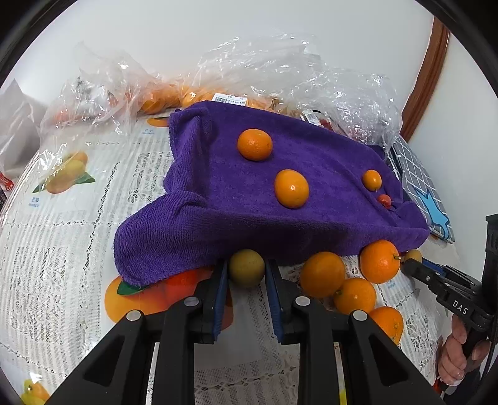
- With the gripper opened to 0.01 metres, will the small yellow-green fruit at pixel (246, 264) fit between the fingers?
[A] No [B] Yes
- [A] No
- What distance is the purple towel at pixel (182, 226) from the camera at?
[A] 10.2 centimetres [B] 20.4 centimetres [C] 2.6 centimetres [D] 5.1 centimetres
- [A] 10.2 centimetres
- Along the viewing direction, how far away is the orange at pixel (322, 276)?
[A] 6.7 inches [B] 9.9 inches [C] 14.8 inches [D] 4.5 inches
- [D] 4.5 inches
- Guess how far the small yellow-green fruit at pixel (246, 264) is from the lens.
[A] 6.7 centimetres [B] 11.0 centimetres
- [B] 11.0 centimetres
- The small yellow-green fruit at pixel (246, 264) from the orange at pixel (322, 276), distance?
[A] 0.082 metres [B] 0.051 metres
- [B] 0.051 metres
